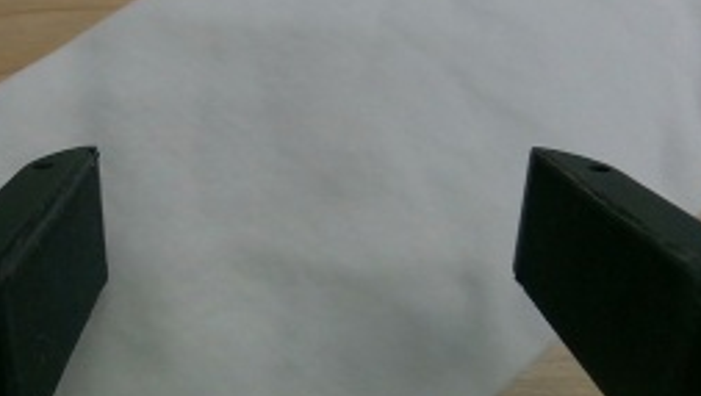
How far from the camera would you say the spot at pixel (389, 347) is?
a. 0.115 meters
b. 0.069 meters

a. 0.115 meters

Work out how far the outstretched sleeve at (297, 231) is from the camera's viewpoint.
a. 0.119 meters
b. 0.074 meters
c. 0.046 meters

a. 0.119 meters

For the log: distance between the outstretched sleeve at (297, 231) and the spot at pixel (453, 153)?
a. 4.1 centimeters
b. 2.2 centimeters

a. 4.1 centimeters

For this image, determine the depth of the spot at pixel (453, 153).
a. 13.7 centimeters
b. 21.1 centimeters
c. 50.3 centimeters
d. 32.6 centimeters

a. 13.7 centimeters

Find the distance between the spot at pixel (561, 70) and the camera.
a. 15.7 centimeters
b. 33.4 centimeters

a. 15.7 centimeters

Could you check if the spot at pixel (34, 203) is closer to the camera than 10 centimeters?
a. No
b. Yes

b. Yes

